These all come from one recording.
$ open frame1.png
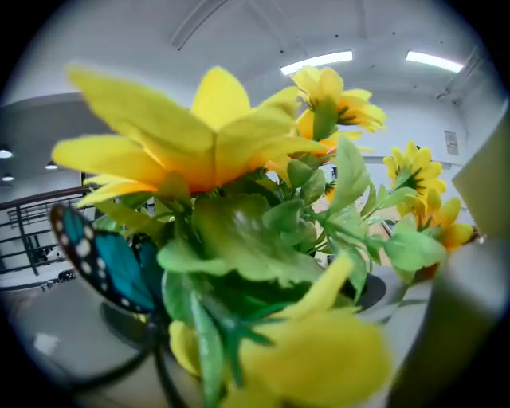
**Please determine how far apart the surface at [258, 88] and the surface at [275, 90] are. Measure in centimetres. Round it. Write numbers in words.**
Forty-three centimetres

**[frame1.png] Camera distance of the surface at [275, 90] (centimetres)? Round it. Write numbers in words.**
Two hundred forty-one centimetres

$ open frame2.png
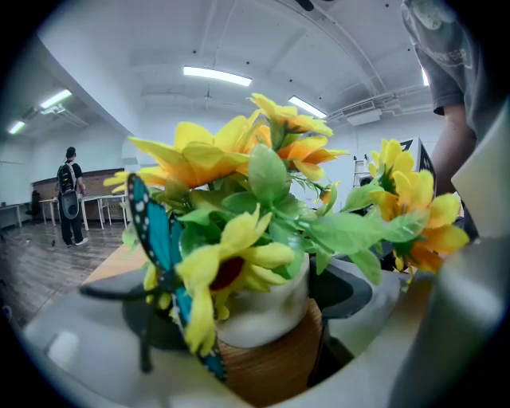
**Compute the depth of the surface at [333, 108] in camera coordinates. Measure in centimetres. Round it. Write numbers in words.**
Two hundred sixty-eight centimetres

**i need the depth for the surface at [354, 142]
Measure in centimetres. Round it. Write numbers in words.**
Two hundred eighty-three centimetres

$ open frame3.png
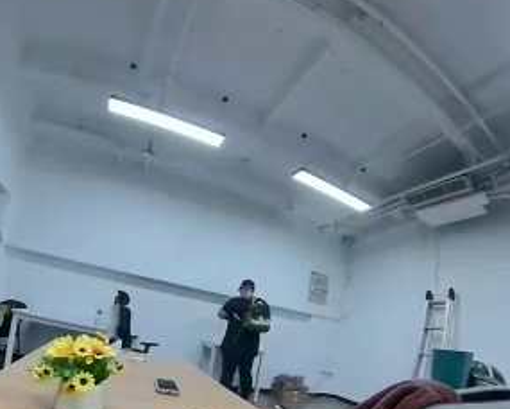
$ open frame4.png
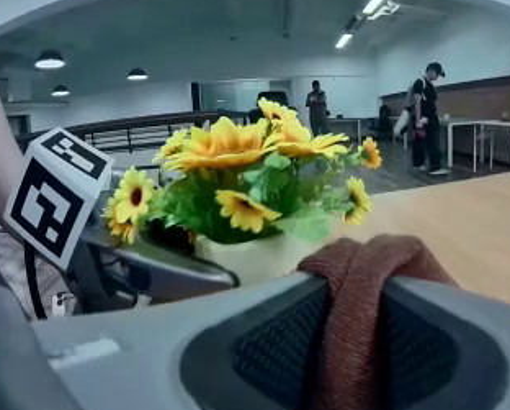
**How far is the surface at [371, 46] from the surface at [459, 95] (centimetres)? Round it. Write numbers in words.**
Two hundred thirty-nine centimetres

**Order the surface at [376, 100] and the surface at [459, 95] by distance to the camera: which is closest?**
The surface at [459, 95]

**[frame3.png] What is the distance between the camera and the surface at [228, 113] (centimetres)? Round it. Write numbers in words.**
Three hundred thirty-one centimetres

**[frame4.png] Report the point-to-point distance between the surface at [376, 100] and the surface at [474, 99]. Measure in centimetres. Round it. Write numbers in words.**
Two hundred thirty centimetres

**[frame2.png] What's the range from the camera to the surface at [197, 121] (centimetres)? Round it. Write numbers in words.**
Two hundred sixty centimetres

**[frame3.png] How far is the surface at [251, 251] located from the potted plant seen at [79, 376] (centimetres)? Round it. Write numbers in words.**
Three hundred ninety centimetres

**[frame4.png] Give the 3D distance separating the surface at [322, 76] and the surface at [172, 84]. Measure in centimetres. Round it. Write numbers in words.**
Three hundred thirty-one centimetres

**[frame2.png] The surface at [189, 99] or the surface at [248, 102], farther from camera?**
The surface at [248, 102]

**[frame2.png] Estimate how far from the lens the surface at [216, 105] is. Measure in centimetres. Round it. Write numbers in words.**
Two hundred sixty-four centimetres

